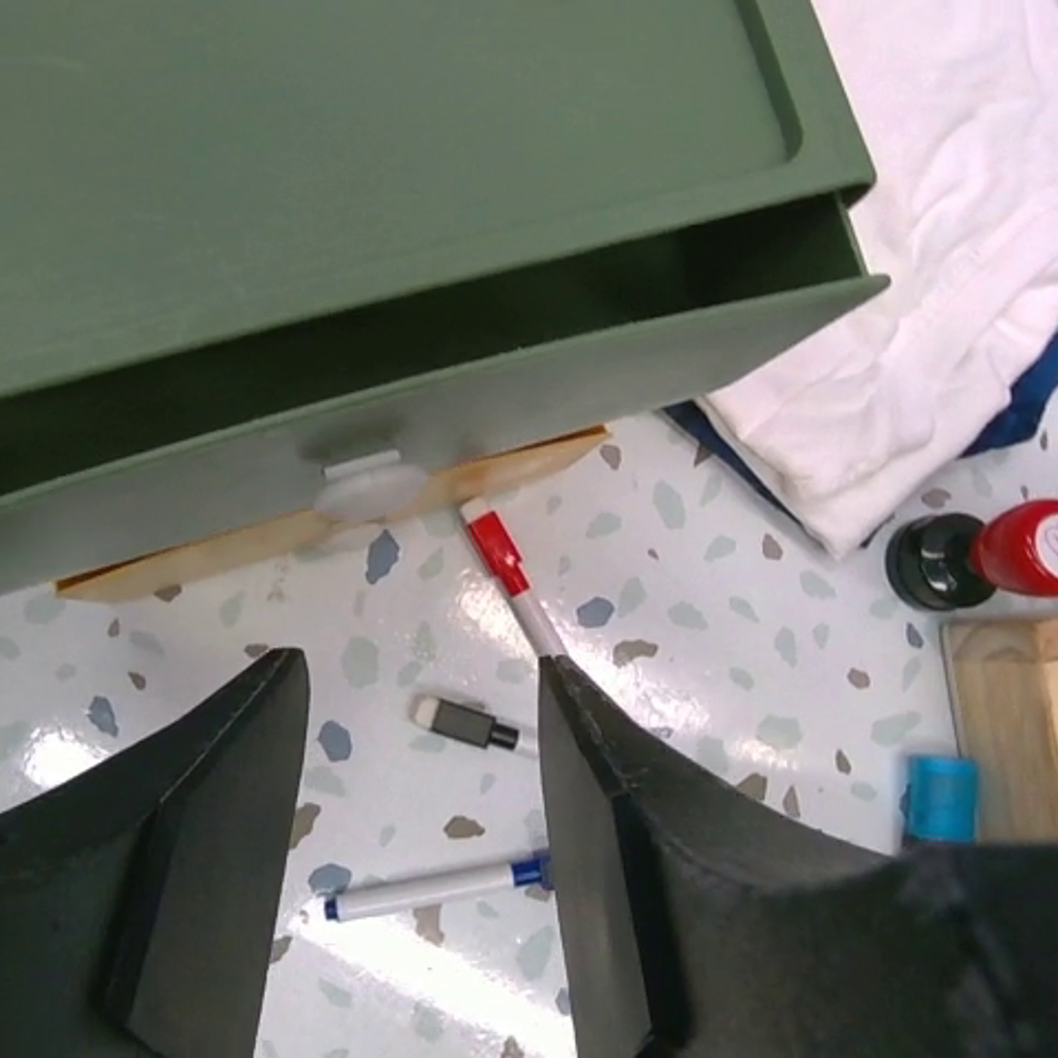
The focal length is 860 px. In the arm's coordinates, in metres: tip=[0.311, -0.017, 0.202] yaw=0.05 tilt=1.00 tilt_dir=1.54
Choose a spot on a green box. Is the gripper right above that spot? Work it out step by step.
Green box: at (109, 265)
Spot straight below the gripper: (381, 674)
Offset right in the picture ≈ -0.047 m
Offset up in the picture ≈ 0.058 m
Picture right, in the arm's axes = (cos(yaw), sin(yaw)) = (cos(0.05), sin(0.05)) = (0.999, 0.050)
Picture up, in the arm's axes = (-sin(yaw), cos(yaw)) = (-0.050, 0.999)
Move = offset right × picture right + offset up × picture up = -0.047 × (0.999, 0.050) + 0.058 × (-0.050, 0.999) = (-0.050, 0.056) m
Target = tip + move = (0.311, -0.017) + (-0.050, 0.056) = (0.261, 0.039) m
Distance to move = √((-0.050)² + 0.056²) = 0.075 m
Lined up (within 0.02 m)? 0.075 ≥ 0.02, so no
